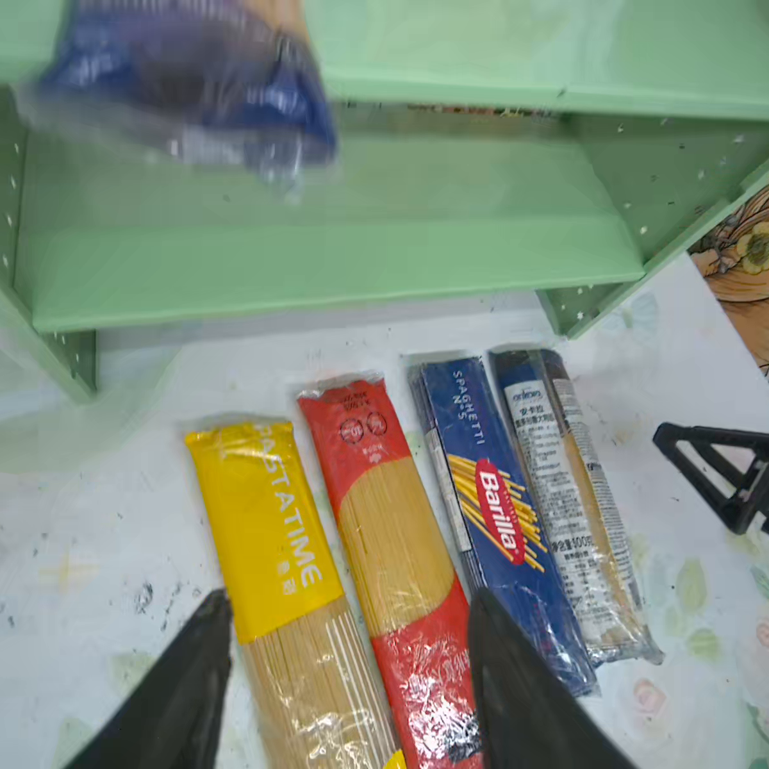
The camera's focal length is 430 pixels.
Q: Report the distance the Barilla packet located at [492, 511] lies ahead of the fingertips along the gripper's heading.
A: 0.217 m from the fingertips.
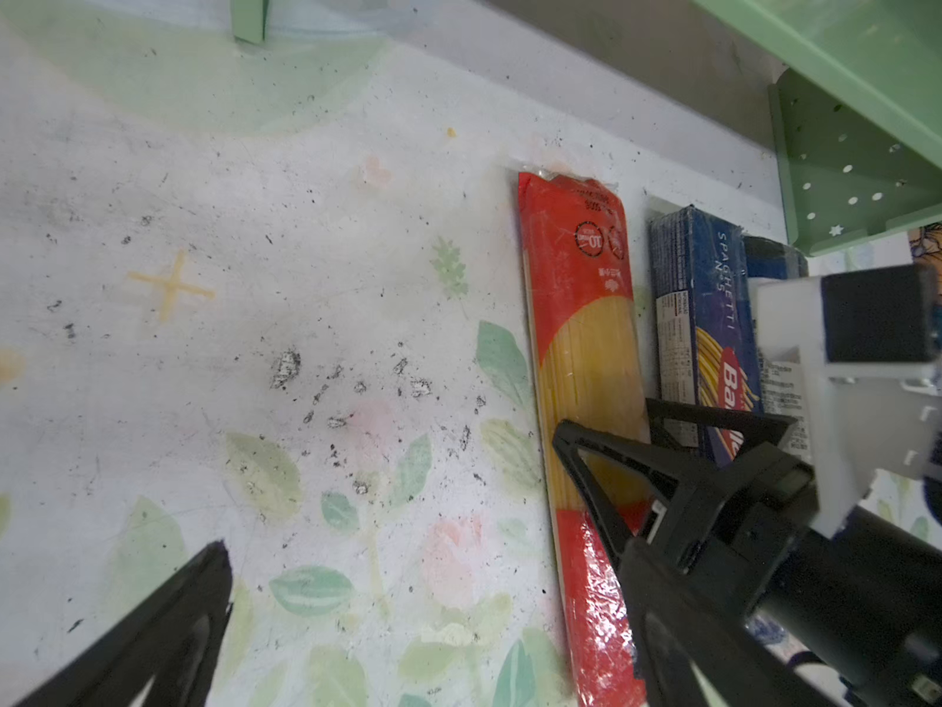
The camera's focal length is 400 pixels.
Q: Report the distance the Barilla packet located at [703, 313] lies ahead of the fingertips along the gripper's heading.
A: 0.185 m from the fingertips.
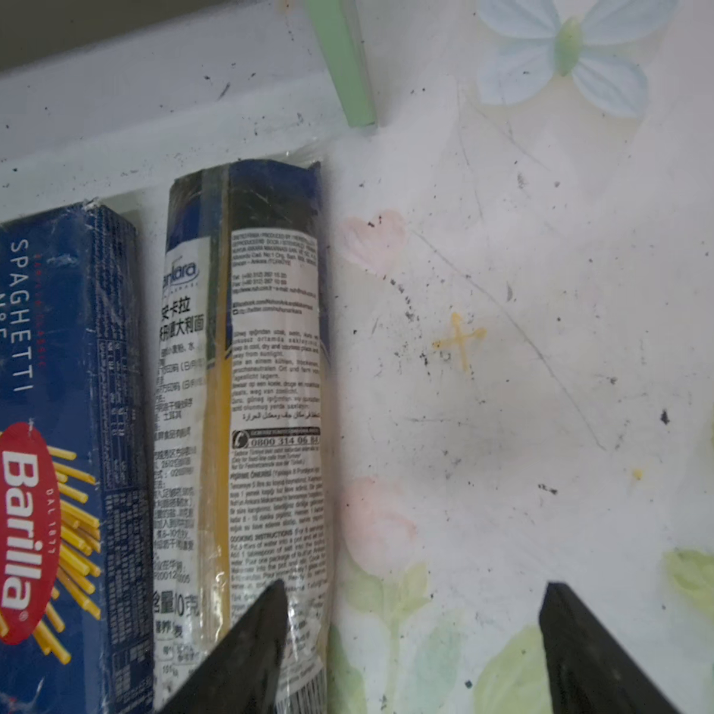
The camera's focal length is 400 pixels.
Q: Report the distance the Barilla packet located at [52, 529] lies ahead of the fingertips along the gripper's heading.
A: 0.059 m from the fingertips.
